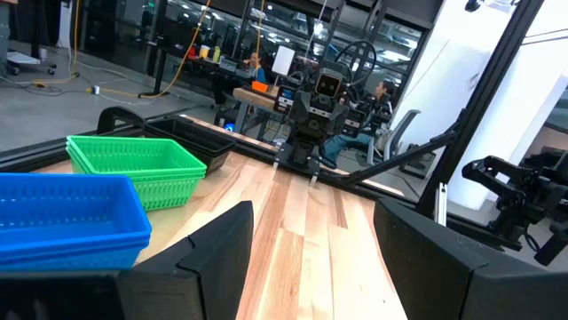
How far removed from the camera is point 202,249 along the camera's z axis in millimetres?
68

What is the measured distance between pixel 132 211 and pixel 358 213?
1.628ft

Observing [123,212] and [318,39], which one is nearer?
[123,212]

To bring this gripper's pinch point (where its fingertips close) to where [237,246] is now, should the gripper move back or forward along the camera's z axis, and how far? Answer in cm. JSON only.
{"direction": "back", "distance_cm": 2.5}

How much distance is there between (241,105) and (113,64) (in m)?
3.825

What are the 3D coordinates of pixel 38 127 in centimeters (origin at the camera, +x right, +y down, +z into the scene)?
(-211.9, -30.2, 242.8)

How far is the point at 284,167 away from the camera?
0.779 meters

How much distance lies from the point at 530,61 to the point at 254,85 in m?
3.710

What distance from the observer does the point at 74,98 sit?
3.382 meters

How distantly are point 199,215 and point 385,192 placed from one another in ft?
1.882

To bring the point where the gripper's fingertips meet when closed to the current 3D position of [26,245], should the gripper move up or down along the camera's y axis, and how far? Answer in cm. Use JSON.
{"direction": "down", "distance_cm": 4.1}

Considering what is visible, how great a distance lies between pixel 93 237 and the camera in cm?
23.6

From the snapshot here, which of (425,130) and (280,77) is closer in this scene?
(280,77)

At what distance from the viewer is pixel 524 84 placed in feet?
12.191

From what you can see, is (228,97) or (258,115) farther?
(228,97)

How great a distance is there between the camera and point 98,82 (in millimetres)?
4161

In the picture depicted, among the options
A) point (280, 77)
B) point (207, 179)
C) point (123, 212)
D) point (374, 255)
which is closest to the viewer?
point (123, 212)

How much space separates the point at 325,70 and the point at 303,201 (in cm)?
28.1

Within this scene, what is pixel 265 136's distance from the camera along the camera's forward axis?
3646 millimetres

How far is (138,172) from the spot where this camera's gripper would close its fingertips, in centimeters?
31.5

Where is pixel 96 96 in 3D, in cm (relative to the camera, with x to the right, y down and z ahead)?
(-249.1, -86.9, 372.6)

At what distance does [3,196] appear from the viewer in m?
0.272

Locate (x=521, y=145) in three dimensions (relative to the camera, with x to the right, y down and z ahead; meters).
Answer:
(3.088, -0.232, 3.743)

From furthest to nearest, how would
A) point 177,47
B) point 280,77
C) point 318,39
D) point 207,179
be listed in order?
point 318,39 → point 177,47 → point 280,77 → point 207,179

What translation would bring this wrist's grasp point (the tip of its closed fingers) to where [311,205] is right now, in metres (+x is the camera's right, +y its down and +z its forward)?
(0.044, 0.073, 0.510)

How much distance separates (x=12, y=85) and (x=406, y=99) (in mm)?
5357

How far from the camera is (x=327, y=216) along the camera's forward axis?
1.959 feet
